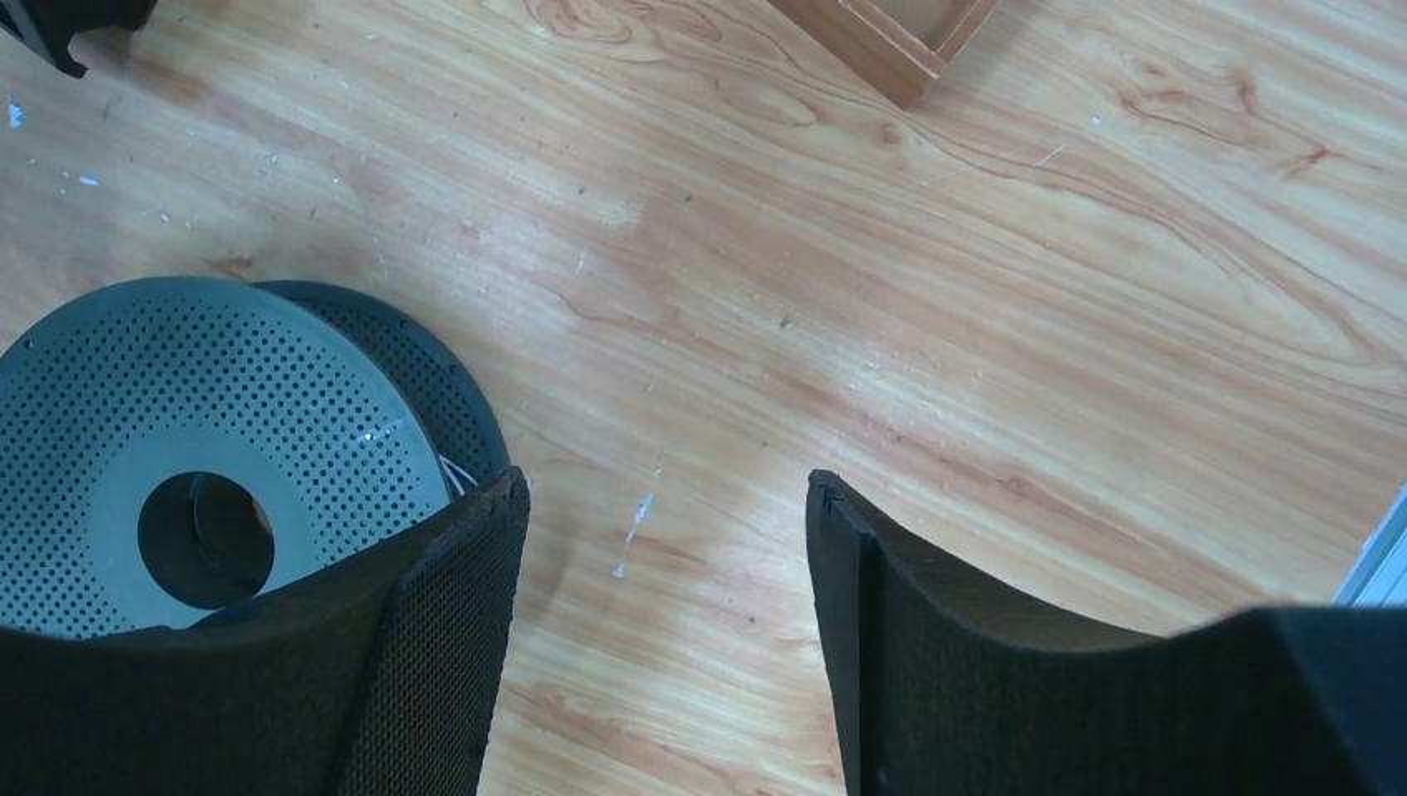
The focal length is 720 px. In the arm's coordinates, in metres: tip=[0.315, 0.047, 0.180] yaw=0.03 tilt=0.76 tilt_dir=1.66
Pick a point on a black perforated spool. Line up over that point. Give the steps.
Black perforated spool: at (178, 377)
Going straight down, the gripper lands at: (703, 398)
Error right in the image ≈ -0.190 m
Error up in the image ≈ 0.013 m
Image right, in the arm's axes = (cos(yaw), sin(yaw)) = (cos(0.03), sin(0.03)) = (1.000, 0.030)
Image up, in the arm's axes = (-sin(yaw), cos(yaw)) = (-0.030, 1.000)
Move = error right × image right + error up × image up = -0.190 × (1.000, 0.030) + 0.013 × (-0.030, 1.000) = (-0.190, 0.007) m
Goal = tip + move = (0.315, 0.047) + (-0.190, 0.007) = (0.125, 0.054) m
Length of the move = √((-0.190)² + 0.007²) = 0.190 m
Already lined up (within 0.02 m)? 0.190 ≥ 0.02, so no
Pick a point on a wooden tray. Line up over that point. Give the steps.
Wooden tray: at (896, 40)
Going straight down, the gripper lands at: (703, 398)
Error right in the image ≈ 0.069 m
Error up in the image ≈ 0.132 m
Image right, in the arm's axes = (cos(yaw), sin(yaw)) = (cos(0.03), sin(0.03)) = (1.000, 0.030)
Image up, in the arm's axes = (-sin(yaw), cos(yaw)) = (-0.030, 1.000)
Move = error right × image right + error up × image up = 0.069 × (1.000, 0.030) + 0.132 × (-0.030, 1.000) = (0.065, 0.134) m
Goal = tip + move = (0.315, 0.047) + (0.065, 0.134) = (0.380, 0.181) m
Length of the move = √(0.065² + 0.134²) = 0.149 m
Already lined up (within 0.02 m)? 0.149 ≥ 0.02, so no
